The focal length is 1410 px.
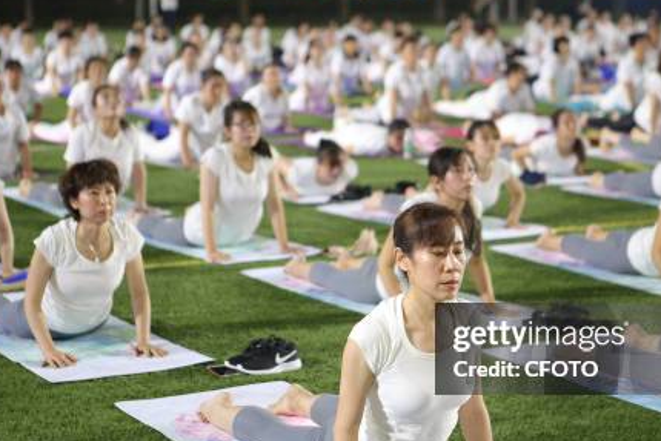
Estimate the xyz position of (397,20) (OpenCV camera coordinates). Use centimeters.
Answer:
(186, -555, 3911)

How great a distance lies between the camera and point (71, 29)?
20.1 meters

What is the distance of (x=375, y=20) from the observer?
39.6m

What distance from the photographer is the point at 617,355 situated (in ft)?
18.8

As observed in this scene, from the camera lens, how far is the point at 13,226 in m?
9.31

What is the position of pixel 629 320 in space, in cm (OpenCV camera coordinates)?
(141, 47, 659)

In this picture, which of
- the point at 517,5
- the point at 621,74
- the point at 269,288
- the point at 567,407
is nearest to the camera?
the point at 567,407

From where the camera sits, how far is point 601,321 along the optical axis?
20.9 ft

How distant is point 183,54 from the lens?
16013 millimetres

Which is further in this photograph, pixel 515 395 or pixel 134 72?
pixel 134 72

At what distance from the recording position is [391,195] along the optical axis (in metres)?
9.90

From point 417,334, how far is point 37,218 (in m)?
6.09

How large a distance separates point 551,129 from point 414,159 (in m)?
1.35

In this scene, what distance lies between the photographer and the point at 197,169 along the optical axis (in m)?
11.9

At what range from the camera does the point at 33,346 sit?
6.20 meters

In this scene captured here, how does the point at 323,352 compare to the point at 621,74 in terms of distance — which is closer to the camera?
the point at 323,352

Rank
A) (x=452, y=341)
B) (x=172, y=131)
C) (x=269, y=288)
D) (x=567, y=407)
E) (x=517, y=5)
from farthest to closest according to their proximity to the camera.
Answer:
(x=517, y=5) → (x=172, y=131) → (x=269, y=288) → (x=567, y=407) → (x=452, y=341)

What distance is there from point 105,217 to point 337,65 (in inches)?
498

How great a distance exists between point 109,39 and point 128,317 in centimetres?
2342

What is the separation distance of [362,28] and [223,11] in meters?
15.9

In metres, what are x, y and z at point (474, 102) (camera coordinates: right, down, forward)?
(1.63, -1.34, 15.97)

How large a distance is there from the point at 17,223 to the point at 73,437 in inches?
184

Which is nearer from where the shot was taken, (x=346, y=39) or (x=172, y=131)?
(x=172, y=131)
